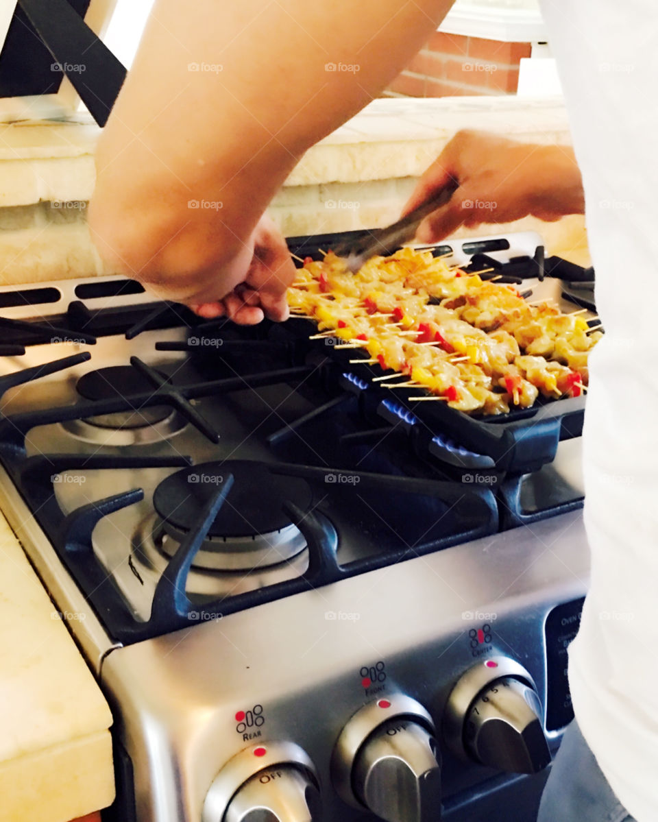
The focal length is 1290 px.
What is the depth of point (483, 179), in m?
1.137
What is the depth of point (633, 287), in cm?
61.1
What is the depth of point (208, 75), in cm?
71.5
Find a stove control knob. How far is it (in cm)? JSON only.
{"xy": [497, 718], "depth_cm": 69.6}
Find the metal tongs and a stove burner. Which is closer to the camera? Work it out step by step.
Metal tongs: pixel (389, 234), depth ~ 115.1 cm
Stove burner: pixel (236, 519), depth ~ 75.6 cm
Compare the depths: 75.6 < 115.1
Closer: stove burner
